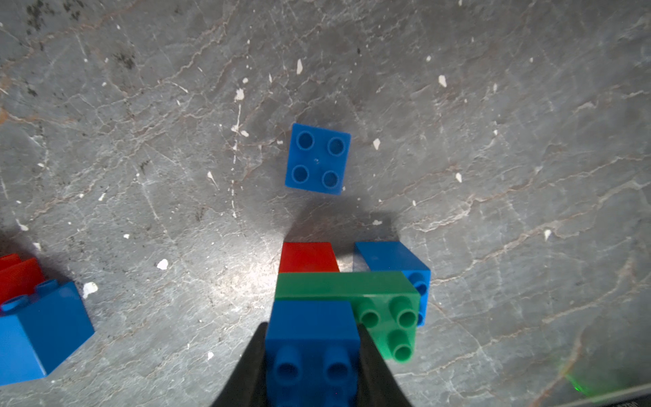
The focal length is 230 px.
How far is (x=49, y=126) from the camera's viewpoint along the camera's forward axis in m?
0.129

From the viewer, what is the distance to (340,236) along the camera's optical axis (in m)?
0.153

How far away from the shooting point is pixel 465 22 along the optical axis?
0.130m

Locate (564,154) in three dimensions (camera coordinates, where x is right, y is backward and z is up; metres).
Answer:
(0.164, -0.149, 0.030)

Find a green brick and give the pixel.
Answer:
(351, 285)

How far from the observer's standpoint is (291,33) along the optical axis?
12.6cm

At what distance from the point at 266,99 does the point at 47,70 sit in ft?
0.387

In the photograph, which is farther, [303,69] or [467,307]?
[467,307]

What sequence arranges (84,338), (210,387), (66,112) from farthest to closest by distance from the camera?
(210,387) > (84,338) > (66,112)

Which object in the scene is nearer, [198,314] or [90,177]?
[90,177]

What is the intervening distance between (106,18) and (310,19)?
0.353ft

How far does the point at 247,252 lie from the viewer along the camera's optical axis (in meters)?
0.152

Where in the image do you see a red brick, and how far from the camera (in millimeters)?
(306, 256), 130 millimeters

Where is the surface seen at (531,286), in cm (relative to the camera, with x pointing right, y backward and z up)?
(16.2, -16.9, -5.7)

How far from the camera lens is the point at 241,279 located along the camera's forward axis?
0.510ft

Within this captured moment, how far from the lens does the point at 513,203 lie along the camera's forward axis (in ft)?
0.506

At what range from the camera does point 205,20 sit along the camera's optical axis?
0.123 metres

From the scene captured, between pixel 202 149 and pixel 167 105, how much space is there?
0.029m

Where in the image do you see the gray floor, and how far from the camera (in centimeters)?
(141,105), 13.0 centimeters

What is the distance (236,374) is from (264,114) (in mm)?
117

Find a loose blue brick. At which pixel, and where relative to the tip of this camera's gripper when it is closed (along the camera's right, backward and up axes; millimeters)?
(317, 158), offset (2, -27, 73)
